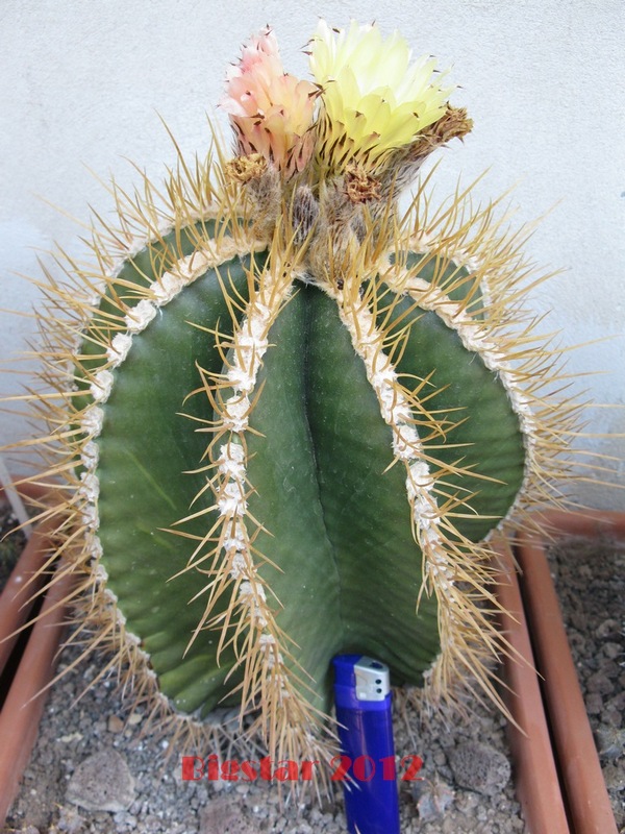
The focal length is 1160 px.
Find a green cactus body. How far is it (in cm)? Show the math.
Location: (295, 432)
Opposite edges: (248, 734), (368, 30)
Span in the image = √((368 − 248)² + (734 − 30)²) = 714 px
True span ≈ 33.5 cm
Depth = focal length × true span ÷ span in the image = 1160 × 33.5 ÷ 714 = 54.4 cm
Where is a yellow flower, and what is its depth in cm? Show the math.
Location: (371, 94)
Opposite edges: (352, 22), (389, 154)
Span in the image = √((389 − 352)² + (154 − 22)²) = 137 px
True span ≈ 5.9 cm
Depth = focal length × true span ÷ span in the image = 1160 × 5.9 ÷ 137 = 50.0 cm
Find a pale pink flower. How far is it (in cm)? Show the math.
Location: (270, 106)
Opposite edges: (250, 40), (292, 173)
Span in the image = √((292 − 250)² + (173 − 40)²) = 139 px
True span ≈ 5.9 cm
Depth = focal length × true span ÷ span in the image = 1160 × 5.9 ÷ 139 = 49.2 cm
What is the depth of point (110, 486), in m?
0.534
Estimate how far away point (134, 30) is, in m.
0.724
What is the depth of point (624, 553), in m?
0.789
